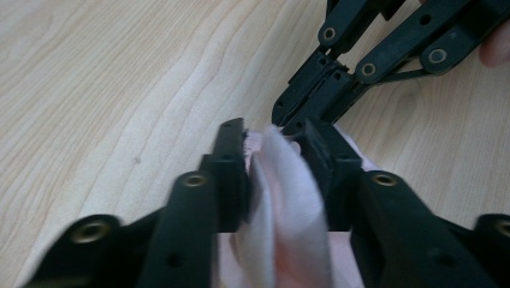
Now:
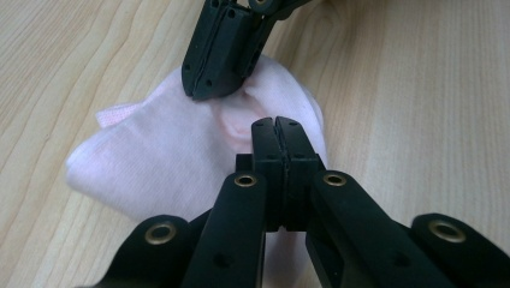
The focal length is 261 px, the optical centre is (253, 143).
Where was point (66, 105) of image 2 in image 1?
[155, 130]
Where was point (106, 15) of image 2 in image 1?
[199, 41]
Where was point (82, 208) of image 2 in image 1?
hidden
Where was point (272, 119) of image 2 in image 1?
hidden
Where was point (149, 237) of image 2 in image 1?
on the gripper
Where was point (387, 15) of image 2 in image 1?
[471, 107]
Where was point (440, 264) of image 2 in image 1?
on the gripper
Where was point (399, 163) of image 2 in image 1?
hidden
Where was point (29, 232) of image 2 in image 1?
hidden
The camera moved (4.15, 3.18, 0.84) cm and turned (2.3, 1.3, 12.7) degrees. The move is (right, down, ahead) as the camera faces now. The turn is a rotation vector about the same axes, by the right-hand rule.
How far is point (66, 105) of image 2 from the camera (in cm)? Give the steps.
In image 1: (155, 130)
Lens distortion: small
Without the rotation = (155, 130) rotated by (-2.3, -1.3, -12.7) degrees = (149, 163)
Shift in x = 149 − 66 = 83 px
Pixels from centre = 149 − 253 = -104 px
Depth = (focal length × move right − pixels from centre × move ahead) / shift = (261 × 4.15 − (-104) × 0.84) / 83 = (1083.15 − (-87.36)) / 83 = 1170.51 / 83 = 14.1 cm
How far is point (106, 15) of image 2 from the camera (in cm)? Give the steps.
In image 1: (199, 41)
Lens distortion: small
Without the rotation = (199, 41) rotated by (-2.3, -1.3, -12.7) degrees = (174, 67)
Shift in x = 174 − 106 = 68 px
Pixels from centre = 174 − 253 = -79 px
Depth = (focal length × move right − pixels from centre × move ahead) / shift = (261 × 4.15 − (-79) × 0.84) / 68 = (1083.15 − (-66.36)) / 68 = 1149.51 / 68 = 16.9 cm
